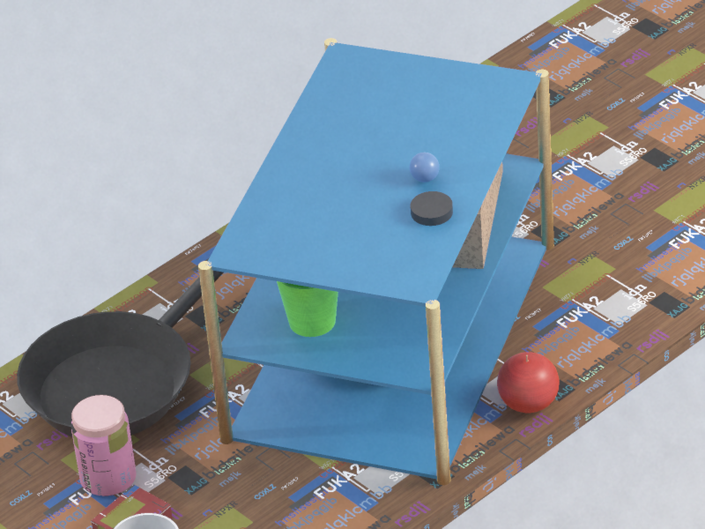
From where the picture was taken, the jar at pixel x=103, y=445 is about four hundred nineteen centimetres away.
From where the picture was taken, the pan at pixel x=109, y=364 is about four hundred forty-five centimetres away.
From where the picture was taken, the cap at pixel x=431, y=208 is about four hundred sixteen centimetres away.
